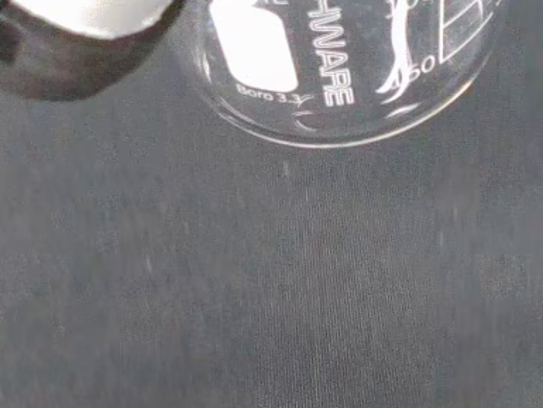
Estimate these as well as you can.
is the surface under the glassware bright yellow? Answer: no, it's dark grey
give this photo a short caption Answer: glass beaker on a dark surface
Camera-to-black cloth near column 254, row 359 range in cm? Answer: 21.0
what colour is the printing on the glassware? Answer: white
Calculate the distance from the black cloth near column 254, row 359 to the spot at pixel column 340, row 274. Use cm. Answer: 3.2
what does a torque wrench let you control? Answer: how tightly a bolt is turned
